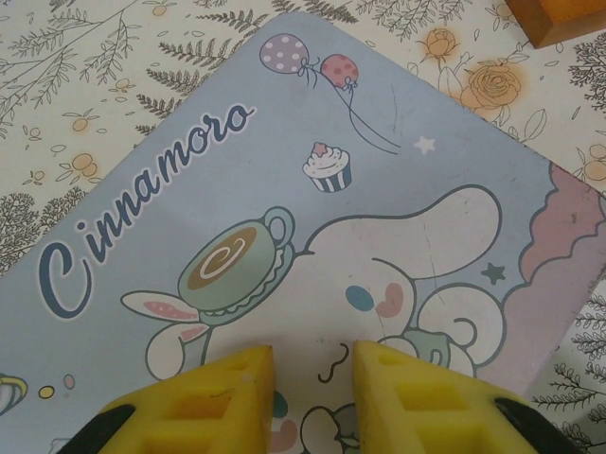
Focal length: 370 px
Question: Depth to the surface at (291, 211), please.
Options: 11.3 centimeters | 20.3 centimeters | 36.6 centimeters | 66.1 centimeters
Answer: 11.3 centimeters

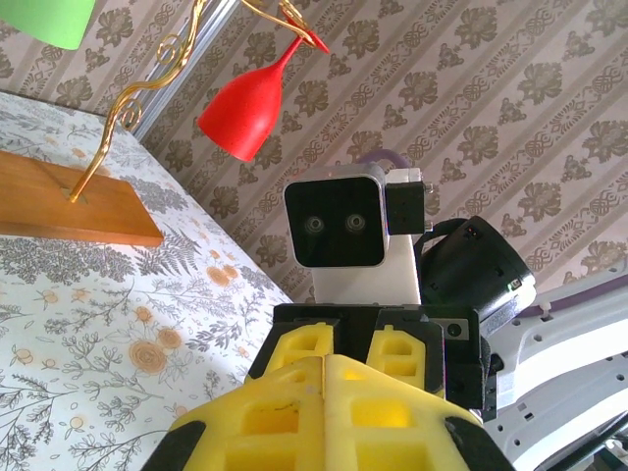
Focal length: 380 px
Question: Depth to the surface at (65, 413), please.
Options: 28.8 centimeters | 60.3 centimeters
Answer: 28.8 centimeters

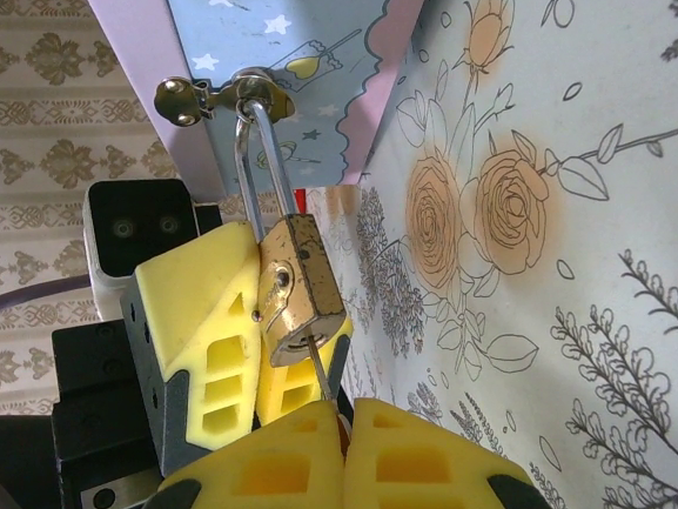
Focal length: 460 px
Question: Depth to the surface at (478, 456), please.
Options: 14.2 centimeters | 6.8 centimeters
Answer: 6.8 centimeters

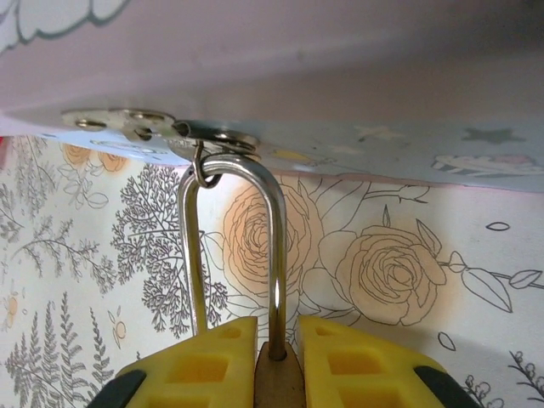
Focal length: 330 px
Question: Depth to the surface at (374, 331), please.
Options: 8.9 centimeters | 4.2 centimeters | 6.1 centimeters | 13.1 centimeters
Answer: 8.9 centimeters

